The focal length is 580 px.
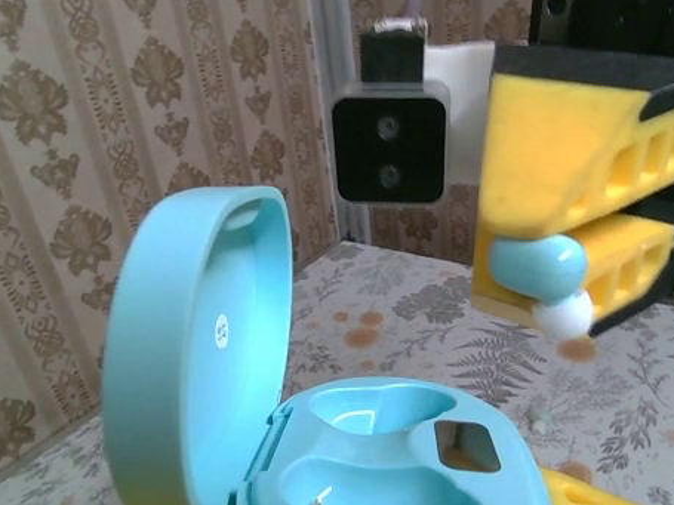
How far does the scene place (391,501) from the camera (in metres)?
0.071

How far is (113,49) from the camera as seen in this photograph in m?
0.601

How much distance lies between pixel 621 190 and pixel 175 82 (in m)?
0.617

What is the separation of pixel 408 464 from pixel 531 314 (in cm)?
6.3

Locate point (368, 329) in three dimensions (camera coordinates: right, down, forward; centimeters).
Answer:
(3.8, 9.2, 67.9)

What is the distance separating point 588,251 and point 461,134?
9.1 centimetres

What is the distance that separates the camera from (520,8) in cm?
68.2

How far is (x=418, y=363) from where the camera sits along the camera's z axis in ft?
1.994

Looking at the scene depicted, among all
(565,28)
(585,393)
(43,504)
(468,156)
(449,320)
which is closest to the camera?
(565,28)

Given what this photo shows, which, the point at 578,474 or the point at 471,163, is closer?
the point at 471,163

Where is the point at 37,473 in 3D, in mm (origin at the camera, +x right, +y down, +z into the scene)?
(-273, 202, 532)

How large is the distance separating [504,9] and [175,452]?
0.743 meters

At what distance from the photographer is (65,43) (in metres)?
0.563

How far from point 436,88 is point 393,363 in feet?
1.468

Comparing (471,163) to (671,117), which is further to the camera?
(471,163)

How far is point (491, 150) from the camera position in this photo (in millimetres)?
123

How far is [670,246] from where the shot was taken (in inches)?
5.90

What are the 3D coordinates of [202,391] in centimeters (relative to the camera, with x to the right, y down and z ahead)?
(-1.7, 1.8, 7.4)

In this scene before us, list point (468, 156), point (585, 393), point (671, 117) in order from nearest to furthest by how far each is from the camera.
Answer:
point (671, 117)
point (468, 156)
point (585, 393)

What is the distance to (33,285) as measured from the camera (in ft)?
1.870

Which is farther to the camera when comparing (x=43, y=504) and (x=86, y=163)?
(x=86, y=163)

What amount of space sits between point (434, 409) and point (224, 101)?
0.679 meters

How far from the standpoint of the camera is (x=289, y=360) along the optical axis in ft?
2.106
